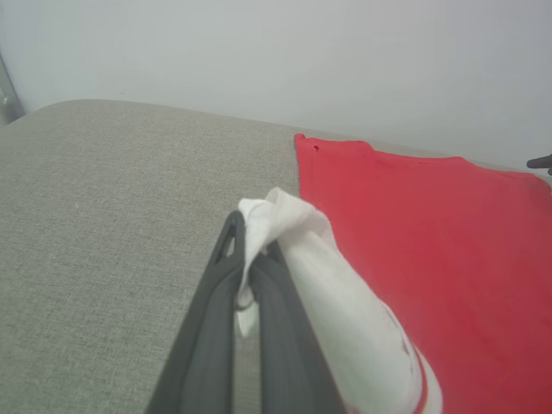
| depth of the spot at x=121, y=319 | 0.179 m |
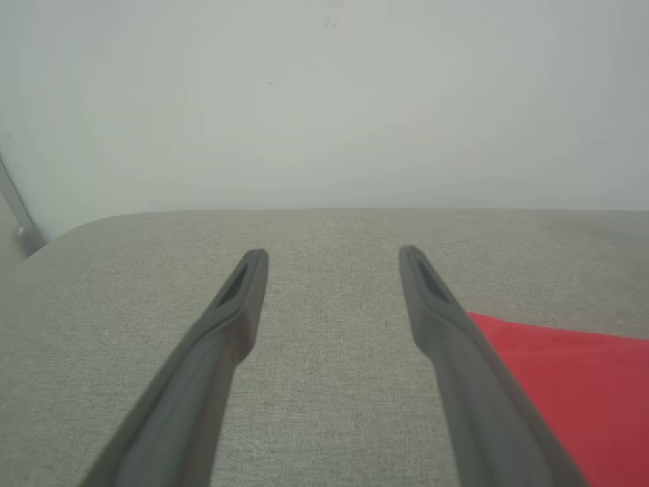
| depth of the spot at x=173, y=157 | 0.671 m |
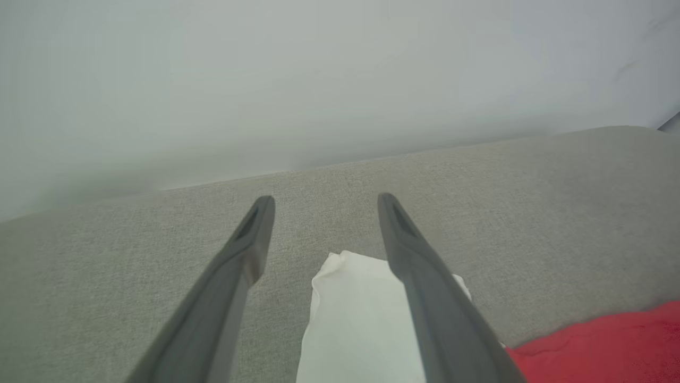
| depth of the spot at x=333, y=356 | 0.195 m |
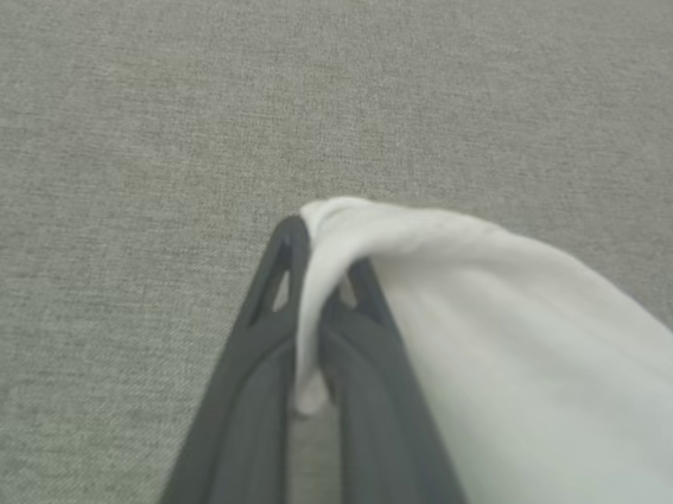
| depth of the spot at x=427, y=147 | 0.213 m |
